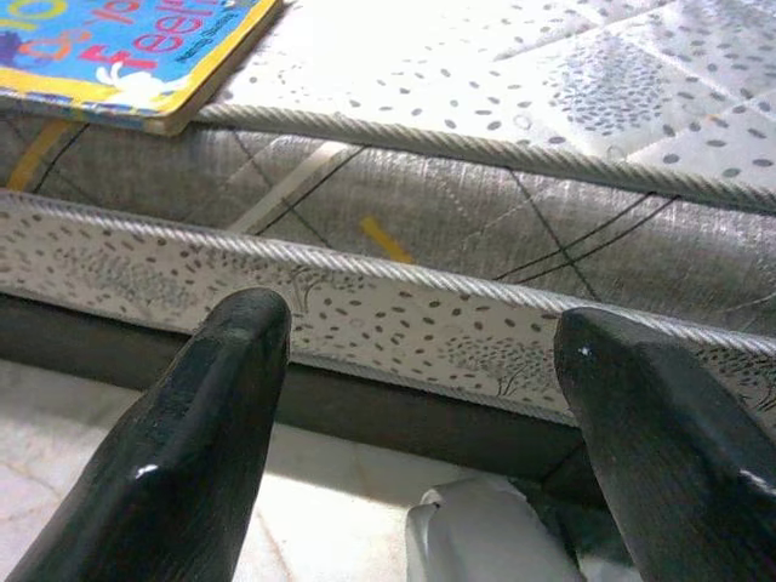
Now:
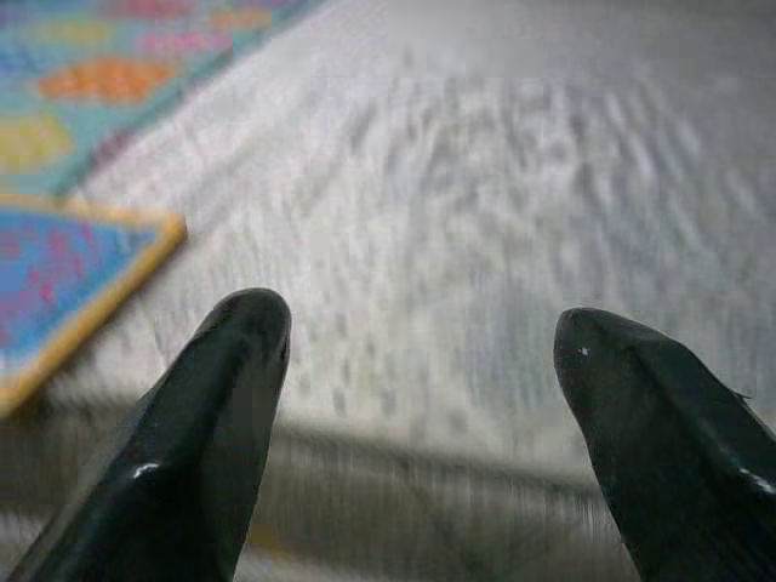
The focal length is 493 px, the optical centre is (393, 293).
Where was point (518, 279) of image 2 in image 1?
[615, 31]
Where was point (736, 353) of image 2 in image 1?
out of view
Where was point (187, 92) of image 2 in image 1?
out of view
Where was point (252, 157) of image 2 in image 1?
out of view
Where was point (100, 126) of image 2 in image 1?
out of view
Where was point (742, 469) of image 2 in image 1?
on the gripper
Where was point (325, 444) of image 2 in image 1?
[441, 145]
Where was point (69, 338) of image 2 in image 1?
[208, 68]
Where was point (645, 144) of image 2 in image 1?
out of view
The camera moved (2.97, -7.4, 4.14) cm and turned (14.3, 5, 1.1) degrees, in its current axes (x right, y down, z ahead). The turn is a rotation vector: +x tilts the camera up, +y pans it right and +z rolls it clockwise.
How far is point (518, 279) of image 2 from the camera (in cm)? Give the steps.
Same point in image 1: (615, 31)
Lens distortion: small
Without the rotation = (615, 31) rotated by (-14.3, -5, -1.1) degrees = (544, 175)
Disparity in y = 175 - 279 = -104 px
Pixels from centre = 175 - 293 = -118 px
Depth = (focal length * move down - pixels from centre * move ahead) / disparity = (493 * (-7.4) - (-118) * 4.14) / (-104) = (-3648.2 - (-488.52)) / (-104) = -3159.68 / (-104) = 30.4 cm
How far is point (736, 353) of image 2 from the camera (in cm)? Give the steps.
Same point in image 1: out of view, so can't triangulate
Depth by eye ~ 25.7 cm
